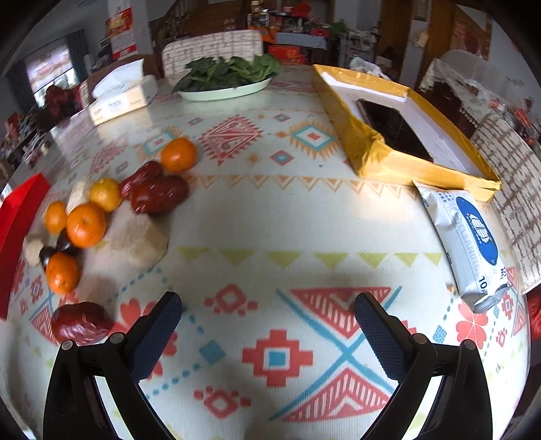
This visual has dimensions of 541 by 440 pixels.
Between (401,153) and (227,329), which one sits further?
(401,153)

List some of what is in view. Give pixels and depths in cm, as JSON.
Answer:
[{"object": "phone", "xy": [399, 129], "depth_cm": 21.2}, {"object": "tissue box", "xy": [123, 93], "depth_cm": 25.8}, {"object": "patterned tablecloth", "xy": [277, 217], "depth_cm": 14.8}]

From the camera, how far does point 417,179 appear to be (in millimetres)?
152

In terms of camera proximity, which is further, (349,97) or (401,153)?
(349,97)

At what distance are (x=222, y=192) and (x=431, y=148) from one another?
0.978 ft

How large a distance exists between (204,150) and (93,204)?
0.123 m

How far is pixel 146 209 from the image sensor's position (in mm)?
132

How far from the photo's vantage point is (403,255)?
12.9 centimetres

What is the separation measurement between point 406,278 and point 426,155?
16.4cm

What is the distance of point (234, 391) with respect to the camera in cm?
8.6

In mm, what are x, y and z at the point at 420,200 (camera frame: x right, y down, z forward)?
(149, -32, 159)

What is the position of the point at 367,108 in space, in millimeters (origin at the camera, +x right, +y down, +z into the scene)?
(148, -184, 240)

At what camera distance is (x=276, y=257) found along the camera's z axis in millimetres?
130

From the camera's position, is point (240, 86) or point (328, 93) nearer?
point (328, 93)

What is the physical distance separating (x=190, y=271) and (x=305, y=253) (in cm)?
7.5

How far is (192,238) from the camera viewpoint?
13.9 cm

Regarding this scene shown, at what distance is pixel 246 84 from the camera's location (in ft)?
0.870

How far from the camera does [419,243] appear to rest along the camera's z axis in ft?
0.439
